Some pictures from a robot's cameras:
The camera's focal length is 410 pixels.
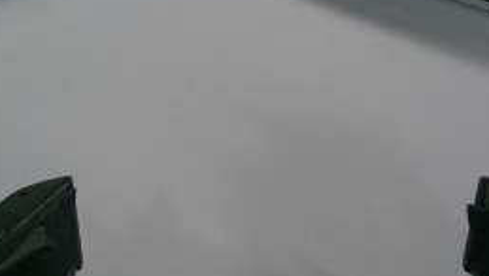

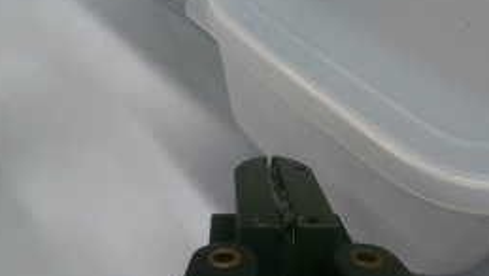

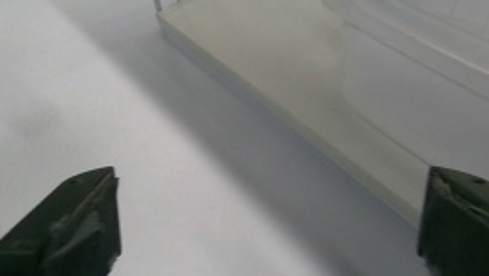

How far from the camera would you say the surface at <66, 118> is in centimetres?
25.3 cm
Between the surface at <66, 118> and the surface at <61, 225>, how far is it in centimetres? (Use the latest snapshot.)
20.1 cm
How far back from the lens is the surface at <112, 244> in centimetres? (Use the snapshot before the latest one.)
17.2 cm
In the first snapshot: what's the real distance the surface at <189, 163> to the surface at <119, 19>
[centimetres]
12.2 cm
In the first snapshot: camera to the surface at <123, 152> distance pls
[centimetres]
17.9 cm
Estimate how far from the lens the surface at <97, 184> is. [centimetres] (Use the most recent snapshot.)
8.5 cm
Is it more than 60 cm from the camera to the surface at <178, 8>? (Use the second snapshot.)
no
